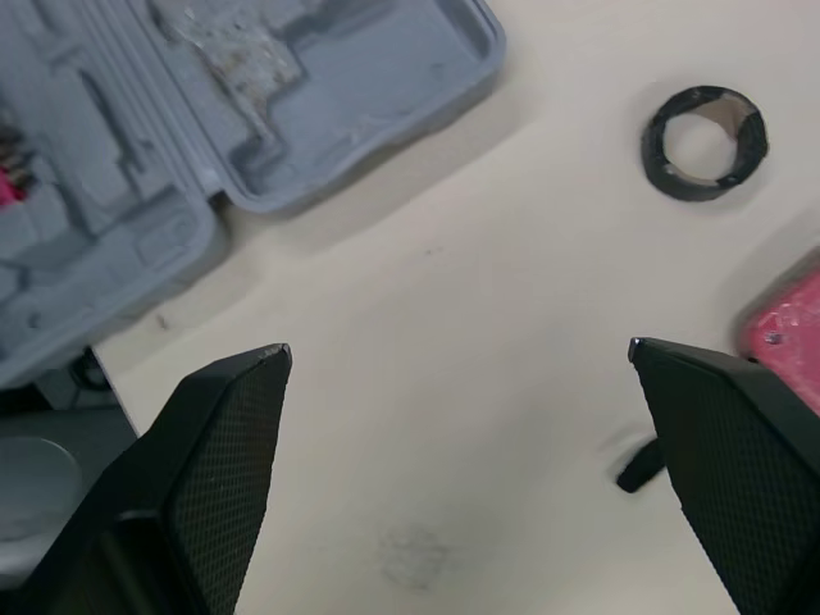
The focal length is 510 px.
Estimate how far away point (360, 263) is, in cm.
20.4
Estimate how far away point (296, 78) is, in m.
0.213
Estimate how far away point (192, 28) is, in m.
0.223
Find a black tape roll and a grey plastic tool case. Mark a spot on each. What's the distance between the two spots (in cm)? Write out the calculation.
Black tape roll: pixel (727, 108), depth: about 19.8 cm
Grey plastic tool case: pixel (151, 108), depth: about 20.6 cm
Offset across the image: about 23.2 cm
Depth offset = 20.6 - 19.8 = 0.8 cm
Total distance = sqrt(offset across the image^2 + depth offset^2) = sqrt(23.2^2 + 0.8^2) = 23.2 cm
